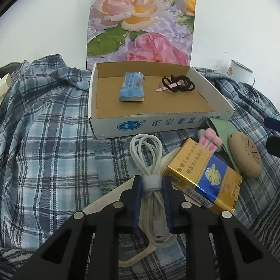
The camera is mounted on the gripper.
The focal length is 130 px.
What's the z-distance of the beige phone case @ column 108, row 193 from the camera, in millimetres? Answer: Looks like 122 millimetres.
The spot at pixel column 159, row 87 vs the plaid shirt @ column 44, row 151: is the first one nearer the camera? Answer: No
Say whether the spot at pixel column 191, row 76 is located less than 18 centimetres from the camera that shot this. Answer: No
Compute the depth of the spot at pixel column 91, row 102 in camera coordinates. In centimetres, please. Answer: I'd estimate 15.7 centimetres.
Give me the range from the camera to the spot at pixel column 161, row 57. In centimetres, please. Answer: That's 31.6 centimetres.
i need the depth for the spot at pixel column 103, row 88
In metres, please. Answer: Roughly 0.247 metres.
